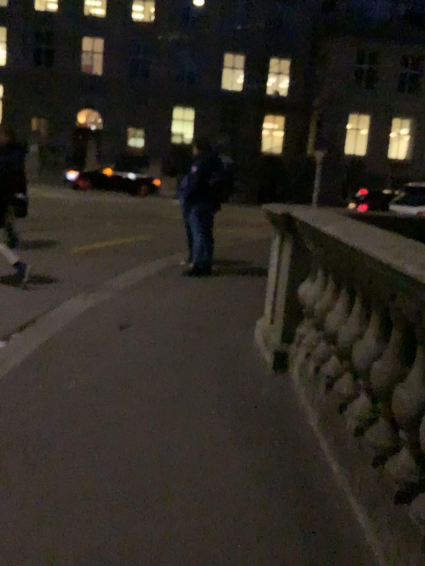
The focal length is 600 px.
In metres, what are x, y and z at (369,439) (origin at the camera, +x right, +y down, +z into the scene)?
(0.63, 0.64, 2.40)

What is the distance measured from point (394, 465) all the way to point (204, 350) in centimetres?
228

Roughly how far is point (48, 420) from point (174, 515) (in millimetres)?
1024

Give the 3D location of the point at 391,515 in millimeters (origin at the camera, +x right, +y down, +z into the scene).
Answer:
(621, 807, 2060)

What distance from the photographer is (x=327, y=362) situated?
3.08 metres

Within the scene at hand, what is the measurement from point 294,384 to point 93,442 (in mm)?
1349

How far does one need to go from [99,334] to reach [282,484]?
235 cm

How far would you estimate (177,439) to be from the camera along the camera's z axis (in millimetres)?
2889

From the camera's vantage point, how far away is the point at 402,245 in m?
2.18

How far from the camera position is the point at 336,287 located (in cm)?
307

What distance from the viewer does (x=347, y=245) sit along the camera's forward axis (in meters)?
2.49

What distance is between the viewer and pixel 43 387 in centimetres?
346

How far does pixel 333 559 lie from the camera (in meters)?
2.07

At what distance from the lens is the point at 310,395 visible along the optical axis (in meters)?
3.26

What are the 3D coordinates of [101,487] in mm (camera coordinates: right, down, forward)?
(-448, 830, 2443)

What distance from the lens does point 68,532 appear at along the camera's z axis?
2.15 metres
